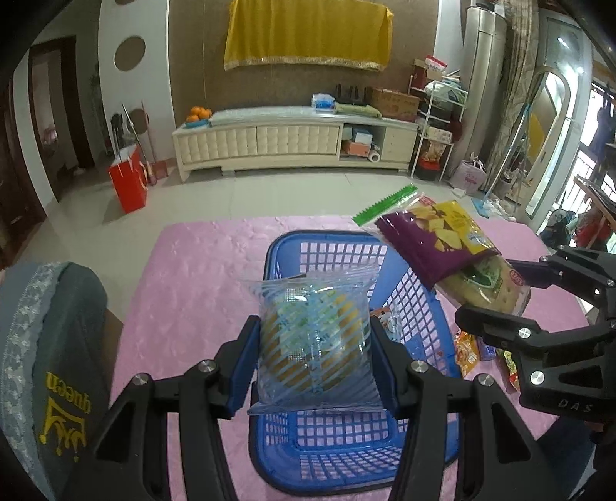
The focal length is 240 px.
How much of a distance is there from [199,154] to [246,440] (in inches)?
61.45

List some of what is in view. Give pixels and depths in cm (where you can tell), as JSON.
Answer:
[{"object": "clear blue-striped snack pack", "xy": [314, 339]}, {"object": "red bag", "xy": [129, 183], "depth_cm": 104.6}, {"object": "blue lattice basket", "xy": [347, 455], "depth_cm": 19.0}, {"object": "pink cover", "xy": [185, 278], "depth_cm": 36.2}, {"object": "cracker pack", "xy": [485, 287], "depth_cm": 11.5}]

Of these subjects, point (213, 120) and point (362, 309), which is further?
point (213, 120)

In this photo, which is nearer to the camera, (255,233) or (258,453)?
(258,453)

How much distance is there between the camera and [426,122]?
1.299 metres

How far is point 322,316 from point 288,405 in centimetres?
4.4

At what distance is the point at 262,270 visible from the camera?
1.273ft

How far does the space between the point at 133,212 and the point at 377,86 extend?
1.935 m

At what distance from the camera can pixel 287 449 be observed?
0.590ft

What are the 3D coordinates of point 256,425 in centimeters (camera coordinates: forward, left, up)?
(13.2, 3.8, -11.7)

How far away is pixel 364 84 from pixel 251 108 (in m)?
0.852

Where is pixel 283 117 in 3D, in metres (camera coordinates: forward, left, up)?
(1.241, 0.164, 0.850)

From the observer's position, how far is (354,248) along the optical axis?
28.3 centimetres

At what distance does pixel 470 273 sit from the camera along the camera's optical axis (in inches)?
4.70

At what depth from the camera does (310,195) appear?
133.4cm

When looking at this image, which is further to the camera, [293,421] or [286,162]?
[286,162]

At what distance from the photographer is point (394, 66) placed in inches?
49.44

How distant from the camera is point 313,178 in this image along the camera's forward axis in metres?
1.466
